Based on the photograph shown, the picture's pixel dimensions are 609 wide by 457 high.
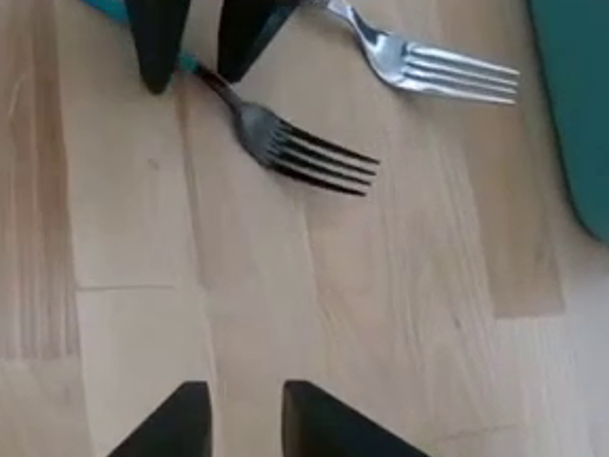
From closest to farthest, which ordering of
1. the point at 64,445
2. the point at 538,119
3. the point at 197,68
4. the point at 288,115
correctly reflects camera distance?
the point at 64,445 → the point at 197,68 → the point at 288,115 → the point at 538,119

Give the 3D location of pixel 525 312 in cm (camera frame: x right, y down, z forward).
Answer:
(9.4, 3.7, 31.8)

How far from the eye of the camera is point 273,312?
0.24 m

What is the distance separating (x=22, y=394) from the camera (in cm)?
18.4

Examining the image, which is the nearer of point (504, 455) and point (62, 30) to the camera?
point (62, 30)

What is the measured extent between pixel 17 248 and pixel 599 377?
0.869ft

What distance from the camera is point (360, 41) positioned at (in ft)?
1.00

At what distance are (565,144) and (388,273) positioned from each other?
134 millimetres

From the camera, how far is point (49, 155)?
0.21m

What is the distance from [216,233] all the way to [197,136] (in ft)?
0.12

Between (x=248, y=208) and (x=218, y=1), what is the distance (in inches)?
3.29

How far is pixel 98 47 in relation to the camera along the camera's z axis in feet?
0.76

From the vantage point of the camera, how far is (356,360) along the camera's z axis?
0.845 ft

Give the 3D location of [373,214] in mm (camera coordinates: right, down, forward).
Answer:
(25, -5, 284)

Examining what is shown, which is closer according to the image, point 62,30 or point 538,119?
point 62,30

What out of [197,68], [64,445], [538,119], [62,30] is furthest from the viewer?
[538,119]

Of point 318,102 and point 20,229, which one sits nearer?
point 20,229

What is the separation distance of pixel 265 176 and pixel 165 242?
1.99 inches

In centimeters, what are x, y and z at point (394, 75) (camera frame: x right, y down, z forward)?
(3.6, -6.5, 31.1)

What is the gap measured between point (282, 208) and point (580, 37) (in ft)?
0.58

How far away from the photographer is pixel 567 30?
354 mm

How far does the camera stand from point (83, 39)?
230 millimetres

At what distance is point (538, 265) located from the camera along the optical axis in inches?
13.08
